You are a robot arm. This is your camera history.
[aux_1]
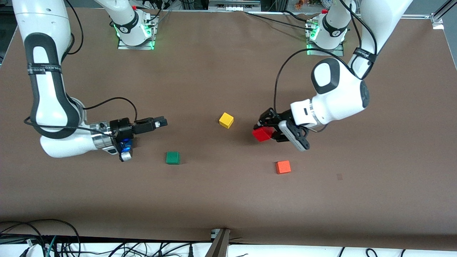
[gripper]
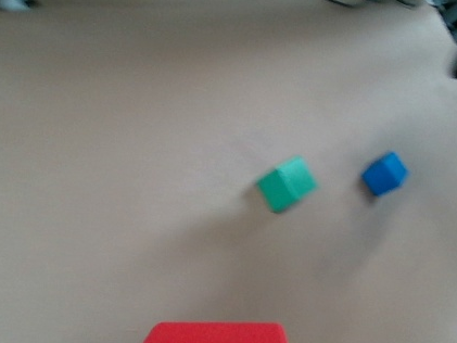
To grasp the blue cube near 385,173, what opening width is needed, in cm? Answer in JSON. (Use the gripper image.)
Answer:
{"estimate_cm": 7.1}
